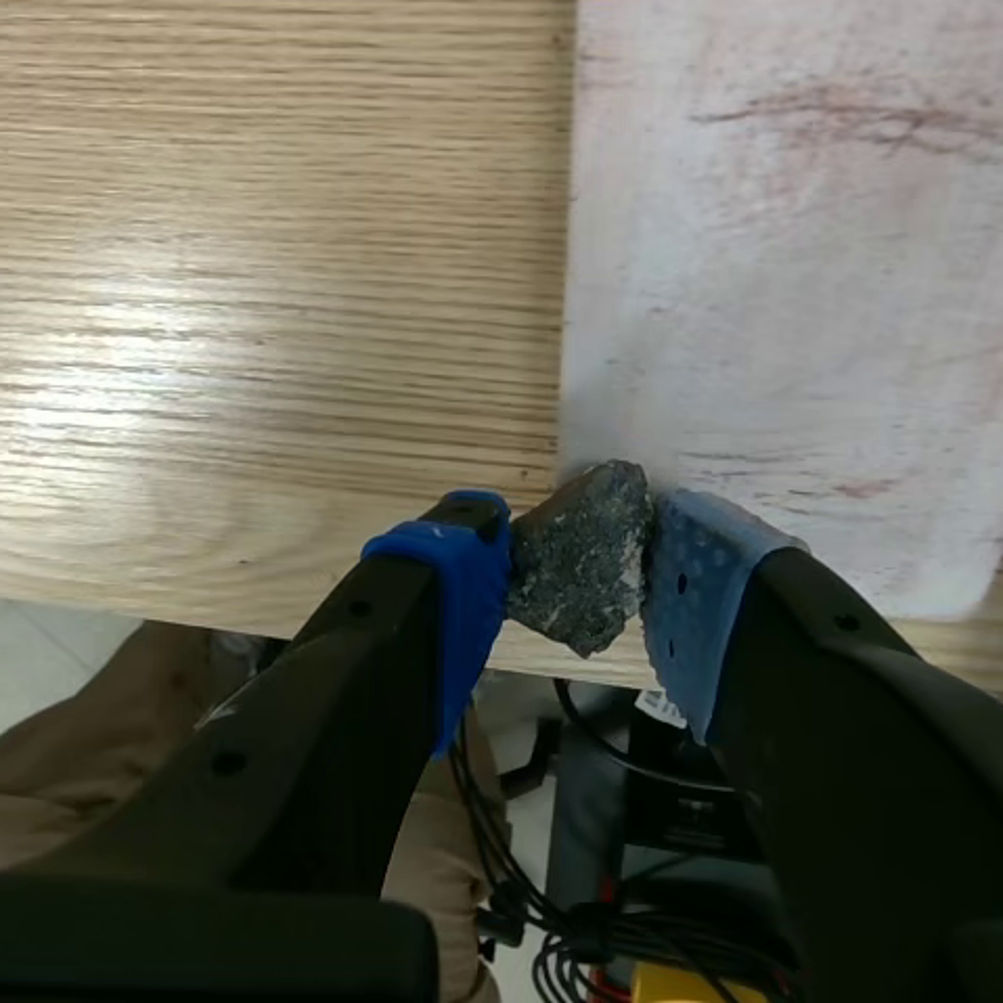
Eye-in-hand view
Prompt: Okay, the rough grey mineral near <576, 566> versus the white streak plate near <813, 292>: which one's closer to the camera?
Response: The white streak plate is nearer.

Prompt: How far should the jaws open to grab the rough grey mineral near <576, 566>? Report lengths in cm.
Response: 2.2 centimeters or so.

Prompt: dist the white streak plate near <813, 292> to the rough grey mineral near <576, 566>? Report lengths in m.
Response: Around 0.060 meters.

